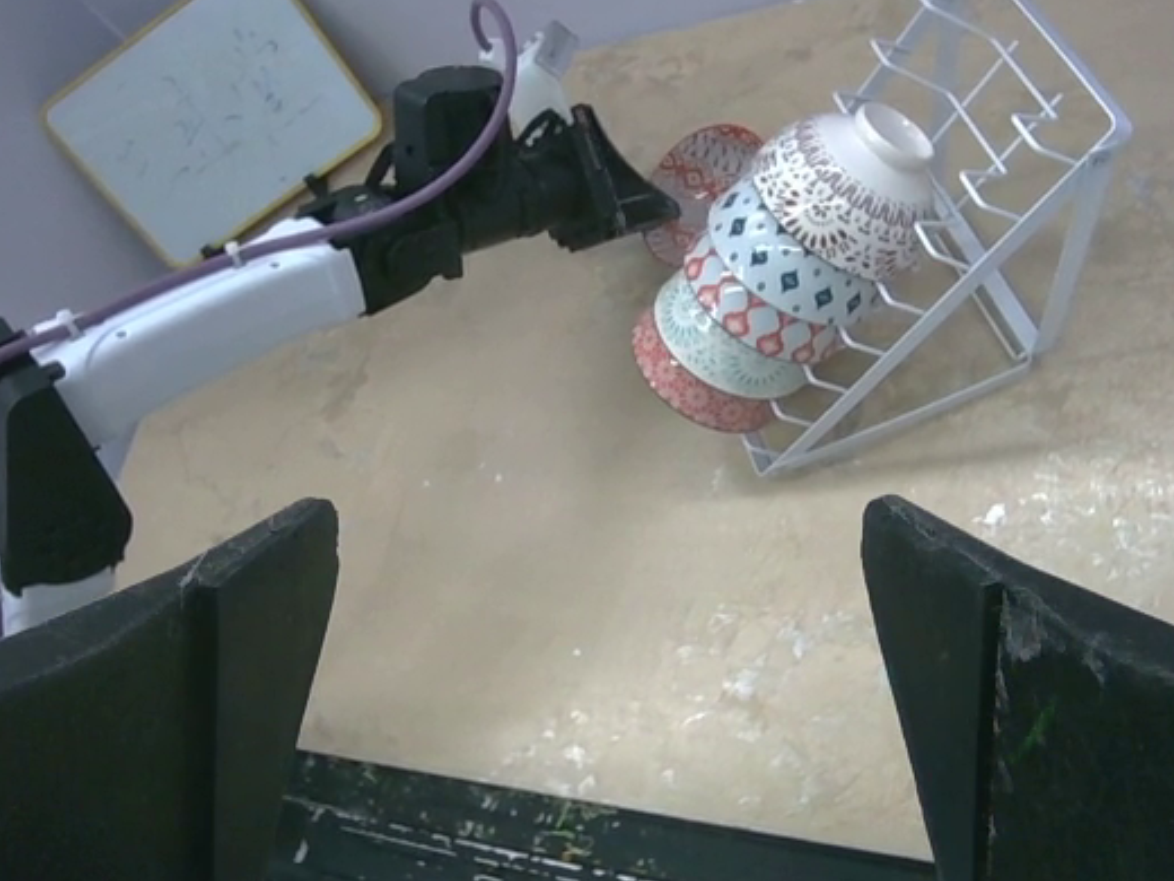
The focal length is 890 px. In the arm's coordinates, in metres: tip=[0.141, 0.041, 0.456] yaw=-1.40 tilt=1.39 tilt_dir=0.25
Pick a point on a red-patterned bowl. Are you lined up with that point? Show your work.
Red-patterned bowl: pixel (712, 410)
Going straight down, the gripper lands at: (919, 776)
Gap right in the image ≈ -0.084 m
Gap up in the image ≈ 0.218 m
Image right, in the arm's axes = (cos(yaw), sin(yaw)) = (cos(-1.40), sin(-1.40)) = (0.170, -0.985)
Image up, in the arm's axes = (-sin(yaw), cos(yaw)) = (0.985, 0.170)
Move = gap right × image right + gap up × image up = -0.084 × (0.170, -0.985) + 0.218 × (0.985, 0.170) = (0.200, 0.120) m
Target = tip + move = (0.141, 0.041) + (0.200, 0.120) = (0.341, 0.161) m
Distance to move = √(0.200² + 0.120²) = 0.233 m
Lined up (within 0.02 m)? 0.233 ≥ 0.02, so no
